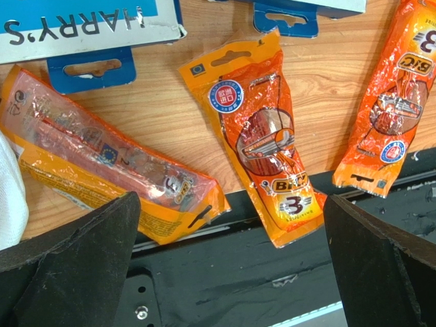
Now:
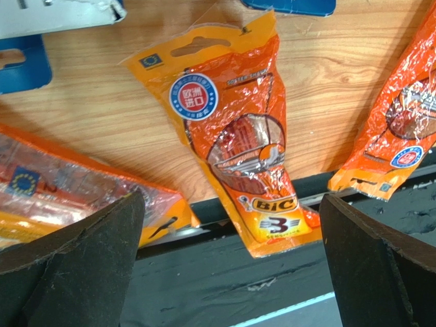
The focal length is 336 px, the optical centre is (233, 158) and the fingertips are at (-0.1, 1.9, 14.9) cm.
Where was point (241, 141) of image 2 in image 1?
[261, 128]
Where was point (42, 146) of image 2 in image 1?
[119, 134]
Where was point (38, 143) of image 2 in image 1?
[117, 132]
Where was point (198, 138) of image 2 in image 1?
[229, 127]
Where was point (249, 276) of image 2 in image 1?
[273, 271]
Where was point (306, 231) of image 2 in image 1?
[318, 212]
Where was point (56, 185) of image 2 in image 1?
[129, 161]
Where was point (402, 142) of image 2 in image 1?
[386, 138]
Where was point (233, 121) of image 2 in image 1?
[255, 113]
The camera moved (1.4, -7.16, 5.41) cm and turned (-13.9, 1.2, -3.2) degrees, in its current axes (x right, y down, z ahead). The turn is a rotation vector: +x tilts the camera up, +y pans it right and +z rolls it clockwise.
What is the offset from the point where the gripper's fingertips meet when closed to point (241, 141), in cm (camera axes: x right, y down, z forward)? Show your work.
Same point in image 1: (261, 128)
Lens distortion: small
With the camera's turn undone = (261, 128) rotated by (13.9, -1.2, 3.2) degrees = (259, 44)
Shift in y = 44 - 141 = -97 px
Pixels from centre = 44 - 158 = -114 px
Depth = (focal length * move down - pixels from centre * move ahead) / shift = (336 * (-7.16) - (-114) * 5.41) / (-97) = (-2405.76 - (-616.74)) / (-97) = -1789.02 / (-97) = 18.4 cm
Right of the camera = (x - centre x) * depth / focal length = (241 - 233) * 18.4 / 336 = 0.4 cm
Down from the camera = (y - centre y) * depth / focal length = (141 - 158) * 18.4 / 336 = -0.9 cm
From the fingertips = (right, down, depth) - fingertips = (0.4, -0.9, 18.4) - (-0.1, 1.9, 14.9) = (0.5, -2.8, 3.5) cm
Would the fingertips close on that exact spot? no
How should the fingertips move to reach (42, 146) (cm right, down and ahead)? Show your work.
Same point in image 1: (119, 134)
Lens distortion: small
With the camera's turn undone = (119, 134) rotated by (13.9, -1.2, 3.2) degrees = (109, 41)
Shift in y = 41 - 146 = -105 px
Pixels from centre = 41 - 158 = -117 px
Depth = (focal length * move down - pixels from centre * move ahead) / shift = (336 * (-7.16) - (-117) * 5.41) / (-105) = (-2405.76 - (-632.97)) / (-105) = -1772.79 / (-105) = 16.9 cm
Right of the camera = (x - centre x) * depth / focal length = (42 - 233) * 16.9 / 336 = -9.6 cm
Down from the camera = (y - centre y) * depth / focal length = (146 - 158) * 16.9 / 336 = -0.6 cm
From the fingertips = (right, down, depth) - fingertips = (-9.6, -0.6, 16.9) - (-0.1, 1.9, 14.9) = (-9.5, -2.5, 2.0) cm
Would the fingertips close on that exact spot? no
